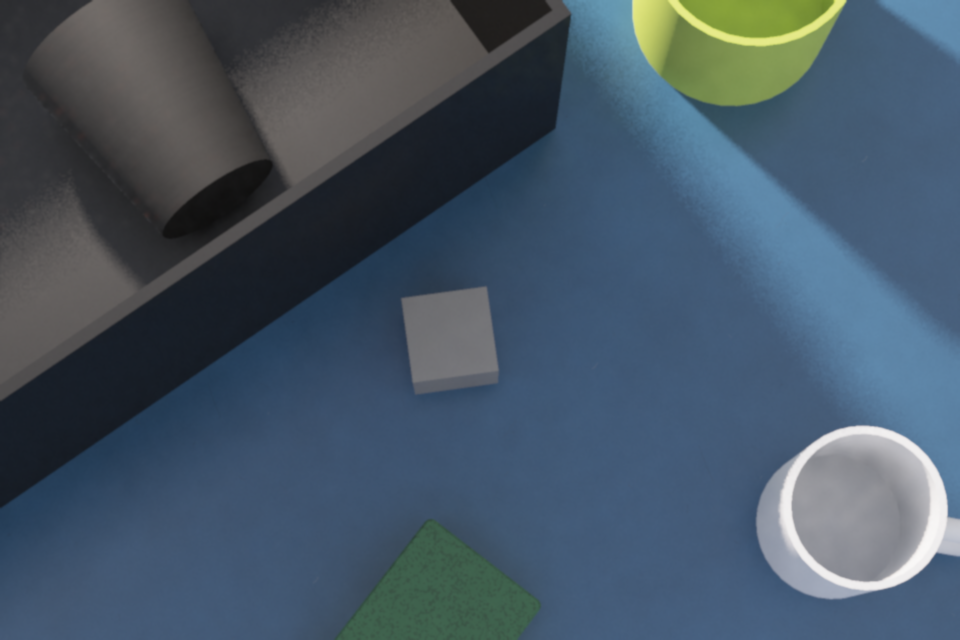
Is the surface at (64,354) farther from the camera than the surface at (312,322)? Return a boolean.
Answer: False
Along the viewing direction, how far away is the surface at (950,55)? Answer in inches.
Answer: 39.0
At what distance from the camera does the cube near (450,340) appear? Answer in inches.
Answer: 36.5
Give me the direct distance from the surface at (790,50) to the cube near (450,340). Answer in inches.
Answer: 7.6
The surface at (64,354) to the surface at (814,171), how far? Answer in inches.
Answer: 14.6
